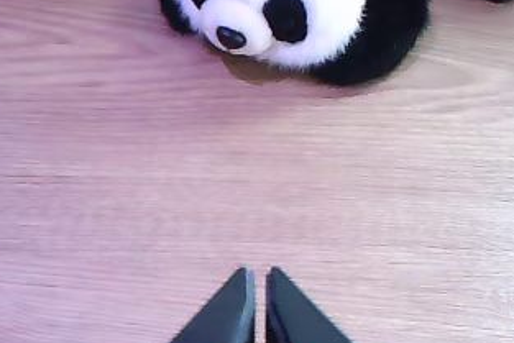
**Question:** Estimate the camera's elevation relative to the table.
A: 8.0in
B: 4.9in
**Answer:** A

